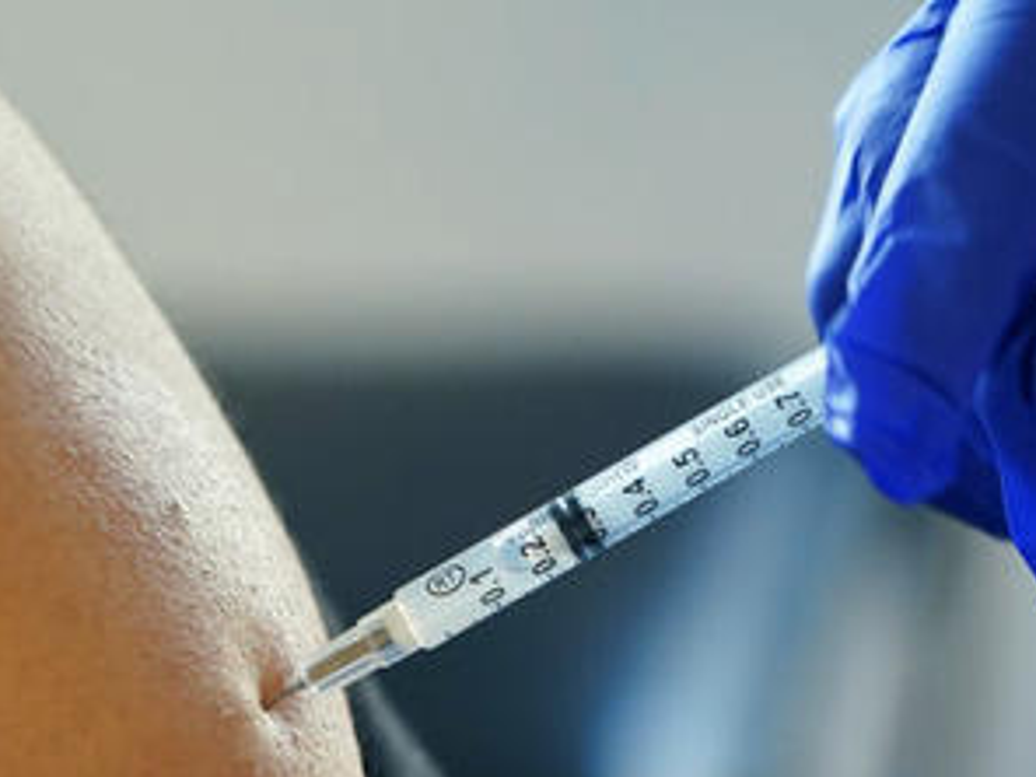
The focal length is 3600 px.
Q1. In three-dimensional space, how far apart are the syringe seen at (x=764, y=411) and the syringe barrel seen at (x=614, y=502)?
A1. 1.7 cm

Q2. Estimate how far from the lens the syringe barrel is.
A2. 34.9 cm

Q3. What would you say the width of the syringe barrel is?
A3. 0.7 cm

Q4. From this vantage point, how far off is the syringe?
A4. 34.8 cm

